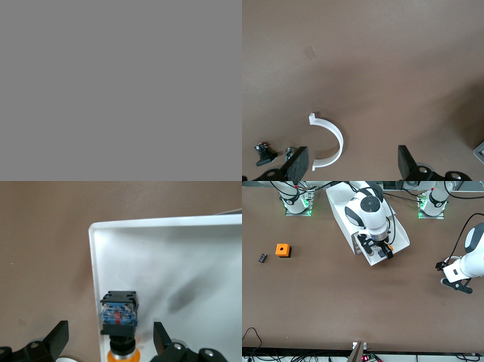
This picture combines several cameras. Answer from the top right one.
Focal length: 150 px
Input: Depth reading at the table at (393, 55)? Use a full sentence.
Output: By my estimate, the table at (393, 55) is 378 millimeters from the camera.
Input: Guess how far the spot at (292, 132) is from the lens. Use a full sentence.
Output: The photo places the spot at (292, 132) at a depth of 450 millimeters.
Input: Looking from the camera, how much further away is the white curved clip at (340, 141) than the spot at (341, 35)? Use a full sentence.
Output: In this image, the white curved clip at (340, 141) is behind the spot at (341, 35) by roughly 75 millimeters.
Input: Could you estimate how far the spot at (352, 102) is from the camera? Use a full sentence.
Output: The camera sees the spot at (352, 102) at a depth of 419 millimeters.
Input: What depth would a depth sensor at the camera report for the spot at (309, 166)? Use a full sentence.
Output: The camera sees the spot at (309, 166) at a depth of 491 millimeters.
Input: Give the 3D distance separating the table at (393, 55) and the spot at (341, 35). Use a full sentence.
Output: From the table at (393, 55) to the spot at (341, 35) it is 136 millimeters.
